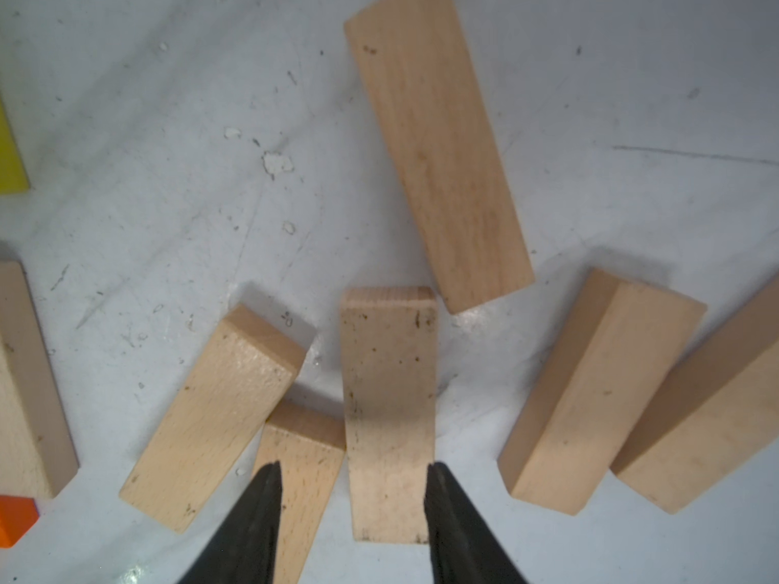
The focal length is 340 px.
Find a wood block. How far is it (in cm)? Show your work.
Pixel: (631, 323)
Endpoints: (537, 503), (650, 286)
Span in pixels = sqrt((650 - 537)^2 + (503 - 286)^2) = 245 px
True span: about 7.3 cm
Depth = focal length * true span / span in pixels = 340 * 7.3 / 245 = 10.1 cm
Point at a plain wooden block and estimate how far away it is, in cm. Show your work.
Pixel: (406, 38)
Endpoints: (392, 159), (491, 128)
Span in pixels = sqrt((491 - 392)^2 + (159 - 128)^2) = 104 px
True span: about 2.5 cm
Depth = focal length * true span / span in pixels = 340 * 2.5 / 104 = 8.2 cm
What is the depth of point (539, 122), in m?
0.094
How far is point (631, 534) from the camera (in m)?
0.131
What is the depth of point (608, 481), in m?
0.125
